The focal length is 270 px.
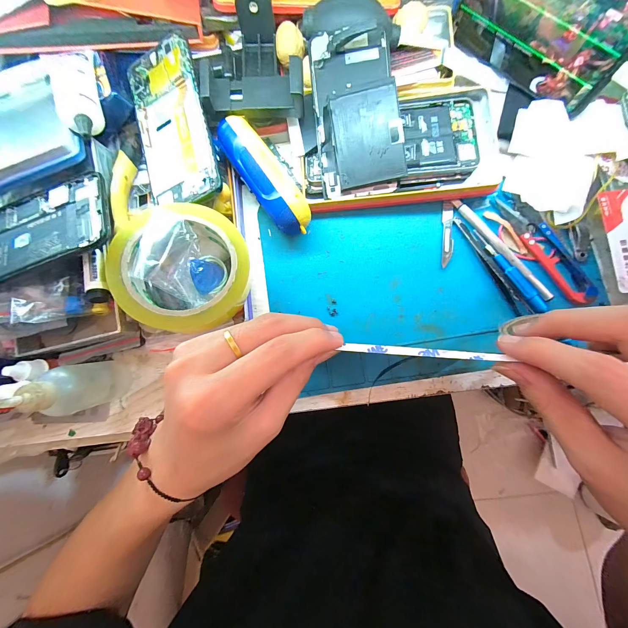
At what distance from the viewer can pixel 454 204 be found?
0.849 ft

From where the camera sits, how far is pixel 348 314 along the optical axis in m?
0.255

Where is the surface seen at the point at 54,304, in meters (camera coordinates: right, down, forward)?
(-0.202, -0.008, 0.214)

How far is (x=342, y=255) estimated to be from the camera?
26.3 cm

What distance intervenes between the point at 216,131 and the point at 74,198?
12.7 cm

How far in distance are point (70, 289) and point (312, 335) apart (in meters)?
0.205

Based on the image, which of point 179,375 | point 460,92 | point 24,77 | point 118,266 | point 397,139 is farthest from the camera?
point 24,77

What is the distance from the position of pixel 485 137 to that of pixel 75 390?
41.6 centimetres

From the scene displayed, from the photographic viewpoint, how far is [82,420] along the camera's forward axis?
0.259m

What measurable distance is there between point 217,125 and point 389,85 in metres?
0.154

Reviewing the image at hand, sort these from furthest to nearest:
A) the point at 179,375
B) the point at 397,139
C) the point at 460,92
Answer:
the point at 460,92 → the point at 397,139 → the point at 179,375

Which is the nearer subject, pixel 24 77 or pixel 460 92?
pixel 460 92

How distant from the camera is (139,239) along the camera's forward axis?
0.692 ft

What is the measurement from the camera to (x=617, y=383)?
121 mm

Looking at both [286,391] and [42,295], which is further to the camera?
[42,295]

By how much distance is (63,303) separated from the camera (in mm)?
216

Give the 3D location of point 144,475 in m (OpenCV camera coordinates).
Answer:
(-0.113, 0.107, 0.183)

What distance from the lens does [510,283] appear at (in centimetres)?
24.0

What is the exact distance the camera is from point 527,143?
0.823 ft

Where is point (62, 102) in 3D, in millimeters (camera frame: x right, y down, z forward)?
(-196, -165, 214)

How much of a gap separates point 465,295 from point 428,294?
0.102ft

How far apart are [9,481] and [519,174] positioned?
30.18 inches

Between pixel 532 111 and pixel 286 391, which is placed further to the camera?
pixel 532 111
